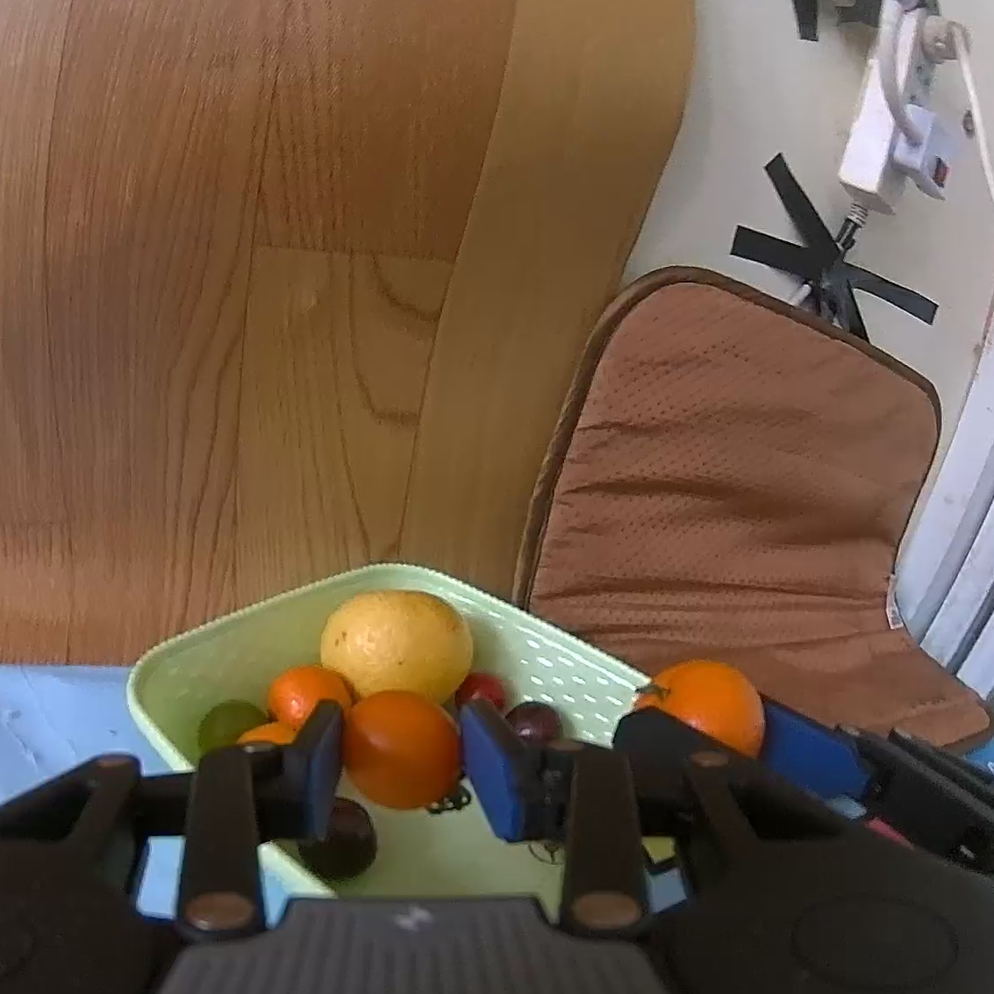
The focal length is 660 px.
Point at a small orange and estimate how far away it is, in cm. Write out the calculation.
Location: (402, 747)
Opposite edges: (402, 690), (402, 810)
Span in the image = 810 - 690 = 120 px
True span ≈ 2.8 cm
Distance from the camera = focal length · true span / span in the image = 660 · 2.8 / 120 = 15.4 cm
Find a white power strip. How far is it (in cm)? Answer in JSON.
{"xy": [889, 137], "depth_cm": 23.1}
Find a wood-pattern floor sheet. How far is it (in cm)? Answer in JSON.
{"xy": [90, 312], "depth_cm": 24.3}
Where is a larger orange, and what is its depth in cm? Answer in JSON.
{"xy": [709, 703], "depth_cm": 15.8}
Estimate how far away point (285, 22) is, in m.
0.19
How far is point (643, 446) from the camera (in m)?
0.34
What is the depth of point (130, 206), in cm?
21.9
